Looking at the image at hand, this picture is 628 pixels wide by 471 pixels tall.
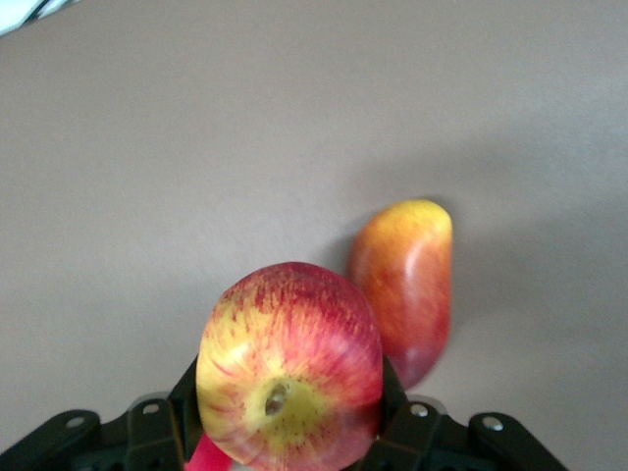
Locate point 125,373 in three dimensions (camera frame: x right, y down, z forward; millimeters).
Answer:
(-152, 106, 298)

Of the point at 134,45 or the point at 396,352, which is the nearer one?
the point at 396,352

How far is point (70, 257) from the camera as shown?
29.8 cm

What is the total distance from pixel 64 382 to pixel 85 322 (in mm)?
56

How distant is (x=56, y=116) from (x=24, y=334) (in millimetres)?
179

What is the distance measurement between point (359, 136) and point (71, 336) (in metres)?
0.274

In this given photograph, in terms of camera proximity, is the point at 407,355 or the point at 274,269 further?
the point at 407,355

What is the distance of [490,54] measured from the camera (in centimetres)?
23.8

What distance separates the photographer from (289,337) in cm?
11.1

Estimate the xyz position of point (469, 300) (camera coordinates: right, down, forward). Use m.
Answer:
(0.101, 0.041, 0.252)

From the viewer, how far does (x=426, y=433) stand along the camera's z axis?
10.2cm

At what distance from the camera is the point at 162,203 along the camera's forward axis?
28.2cm

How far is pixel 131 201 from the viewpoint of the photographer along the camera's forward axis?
0.286m

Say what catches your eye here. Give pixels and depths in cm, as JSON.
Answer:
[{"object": "apple", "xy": [290, 369], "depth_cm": 11.0}, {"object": "mango", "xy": [408, 285], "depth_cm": 20.7}]

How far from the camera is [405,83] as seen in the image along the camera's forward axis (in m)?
0.248

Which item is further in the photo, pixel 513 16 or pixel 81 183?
pixel 81 183

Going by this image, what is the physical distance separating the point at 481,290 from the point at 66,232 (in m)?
0.312

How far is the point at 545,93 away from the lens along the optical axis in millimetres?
235
